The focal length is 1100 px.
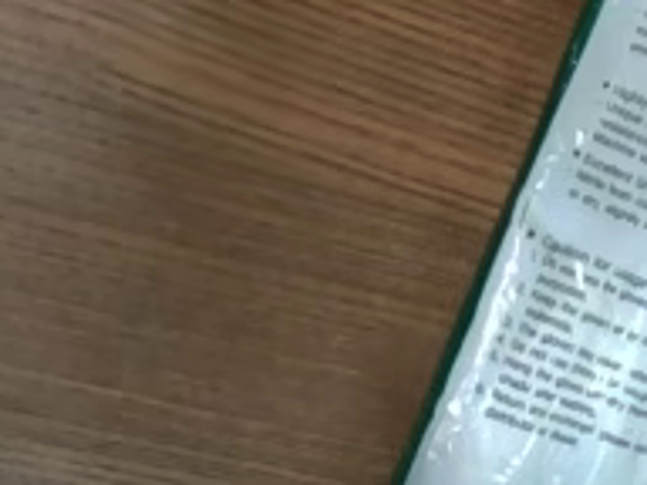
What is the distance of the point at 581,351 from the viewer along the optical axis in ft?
0.709

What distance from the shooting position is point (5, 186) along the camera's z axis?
0.234 meters

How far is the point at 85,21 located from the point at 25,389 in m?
0.074

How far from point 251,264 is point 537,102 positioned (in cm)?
6.8

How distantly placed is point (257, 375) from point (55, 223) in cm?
5.0

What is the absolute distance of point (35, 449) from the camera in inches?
9.34

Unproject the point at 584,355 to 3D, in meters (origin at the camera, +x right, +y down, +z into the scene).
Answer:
(0.053, 0.023, 0.216)

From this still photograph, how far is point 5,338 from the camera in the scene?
236 millimetres

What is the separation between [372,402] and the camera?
0.234 m

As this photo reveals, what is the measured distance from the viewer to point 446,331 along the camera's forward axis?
0.232m

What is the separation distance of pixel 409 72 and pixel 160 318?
0.071 m

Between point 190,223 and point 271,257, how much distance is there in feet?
0.057

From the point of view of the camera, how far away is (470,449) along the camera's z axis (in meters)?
0.216

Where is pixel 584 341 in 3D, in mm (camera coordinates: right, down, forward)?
(53, 20, 216)

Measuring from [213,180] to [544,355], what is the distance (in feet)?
0.249

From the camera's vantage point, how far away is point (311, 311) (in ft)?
0.765

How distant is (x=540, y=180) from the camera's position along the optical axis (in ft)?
0.706

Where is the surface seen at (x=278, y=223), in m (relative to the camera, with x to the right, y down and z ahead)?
(-0.008, -0.004, 0.232)
